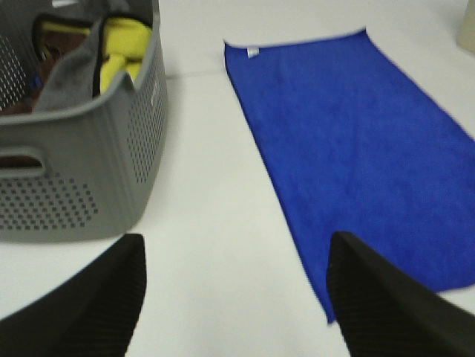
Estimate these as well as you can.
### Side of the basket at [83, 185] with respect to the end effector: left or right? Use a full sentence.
From the hand's current position, the basket at [83, 185] is to the left.

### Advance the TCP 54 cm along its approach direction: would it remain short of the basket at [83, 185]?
no

